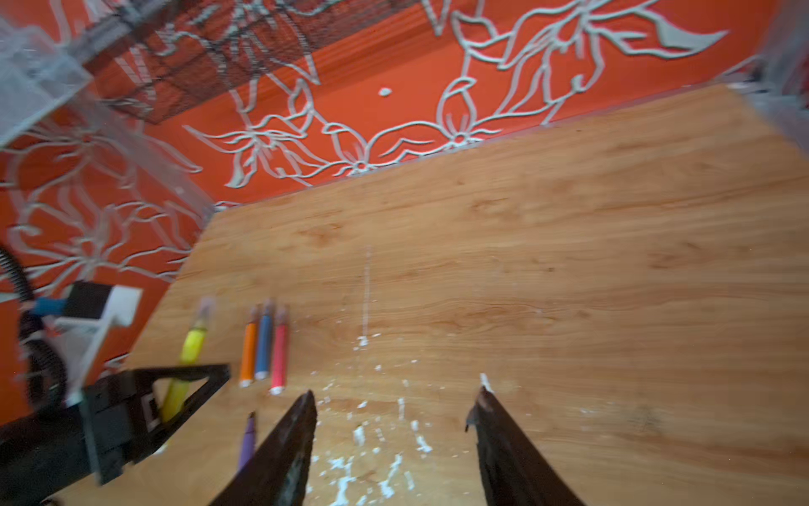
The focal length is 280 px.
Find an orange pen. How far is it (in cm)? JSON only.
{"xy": [251, 331], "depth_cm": 48.5}
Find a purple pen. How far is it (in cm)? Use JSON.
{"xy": [251, 440], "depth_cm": 37.6}
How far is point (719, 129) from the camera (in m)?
0.38
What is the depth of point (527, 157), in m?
0.49
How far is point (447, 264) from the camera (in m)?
0.43
